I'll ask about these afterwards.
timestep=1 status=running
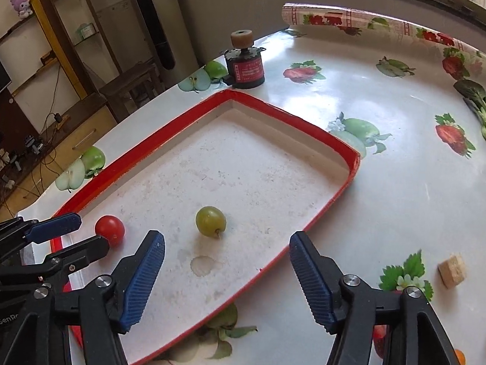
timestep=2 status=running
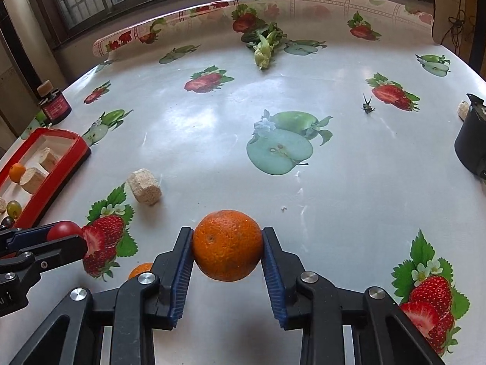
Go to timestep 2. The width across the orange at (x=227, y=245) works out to 3.4 cm.
